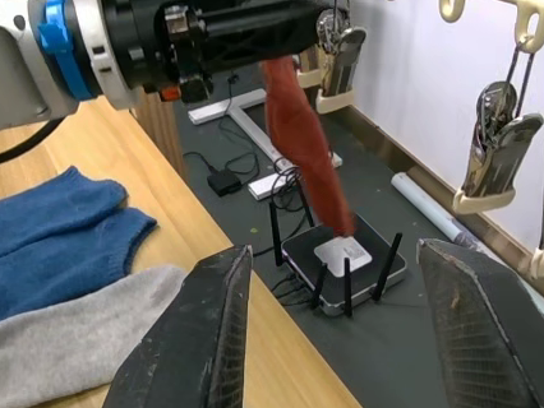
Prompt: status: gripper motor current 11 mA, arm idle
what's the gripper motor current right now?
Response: 11 mA

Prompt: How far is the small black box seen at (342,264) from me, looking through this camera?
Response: 1177 millimeters or so.

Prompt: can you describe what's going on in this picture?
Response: a robot arm reaches in from the top above a light wooden table with some socks on it, and a blurry rust-red piece of fabric hangs in the middle. down on the dark floor there's a router with several antennas, plus some cables, and metal clips hang by the white wall on the right.

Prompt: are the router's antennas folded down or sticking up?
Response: sticking up

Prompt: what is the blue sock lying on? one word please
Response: table

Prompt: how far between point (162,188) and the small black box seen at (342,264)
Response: Roughly 723 millimeters.

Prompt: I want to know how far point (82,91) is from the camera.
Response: Approximately 261 millimeters.

